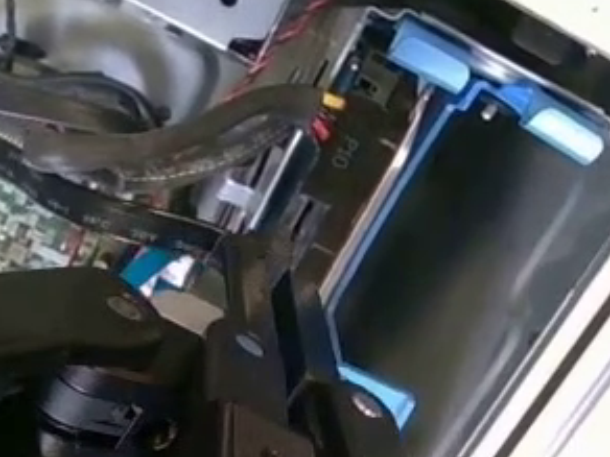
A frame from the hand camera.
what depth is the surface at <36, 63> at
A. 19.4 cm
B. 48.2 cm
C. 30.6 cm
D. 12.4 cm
C.
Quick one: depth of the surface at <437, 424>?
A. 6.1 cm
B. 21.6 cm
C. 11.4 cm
B.
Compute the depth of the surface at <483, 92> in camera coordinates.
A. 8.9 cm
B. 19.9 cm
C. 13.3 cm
B.
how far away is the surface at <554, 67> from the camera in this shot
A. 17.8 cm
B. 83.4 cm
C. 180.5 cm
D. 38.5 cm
A.
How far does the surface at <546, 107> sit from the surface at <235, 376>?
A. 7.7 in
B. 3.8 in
B.
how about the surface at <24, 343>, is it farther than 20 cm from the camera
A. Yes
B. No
B.
